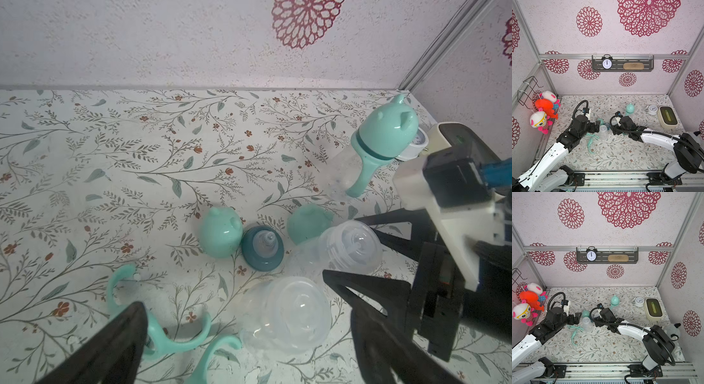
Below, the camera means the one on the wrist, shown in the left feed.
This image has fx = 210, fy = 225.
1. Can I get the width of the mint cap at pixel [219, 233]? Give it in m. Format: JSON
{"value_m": 0.062}
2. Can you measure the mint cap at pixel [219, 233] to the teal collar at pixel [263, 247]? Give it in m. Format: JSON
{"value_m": 0.067}
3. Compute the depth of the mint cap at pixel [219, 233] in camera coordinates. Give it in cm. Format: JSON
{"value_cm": 28.7}
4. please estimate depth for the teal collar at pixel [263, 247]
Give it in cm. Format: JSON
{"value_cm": 30.7}
